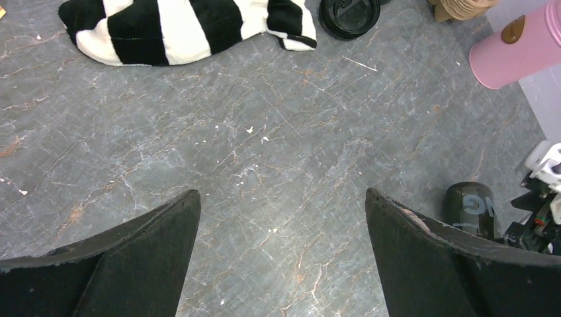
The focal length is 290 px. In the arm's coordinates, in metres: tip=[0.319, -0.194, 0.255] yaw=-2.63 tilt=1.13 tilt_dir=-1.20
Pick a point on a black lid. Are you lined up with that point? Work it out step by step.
Black lid: pixel (349, 16)
Where the gripper would land if lowered vertically: (227, 213)
Error right in the picture ≈ 0.181 m
Error up in the picture ≈ 0.320 m
Picture right, in the arm's axes = (cos(yaw), sin(yaw)) = (cos(-2.63), sin(-2.63)) = (-0.872, -0.490)
Picture up, in the arm's axes = (-sin(yaw), cos(yaw)) = (0.490, -0.872)
Move = error right × picture right + error up × picture up = 0.181 × (-0.872, -0.490) + 0.320 × (0.490, -0.872) = (-0.001, -0.368) m
Goal = tip + move = (0.319, -0.194) + (-0.001, -0.368) = (0.318, -0.562) m
Distance to move = √((-0.001)² + (-0.368)²) = 0.368 m
Lined up (within 0.02 m)? 0.368 ≥ 0.02, so no
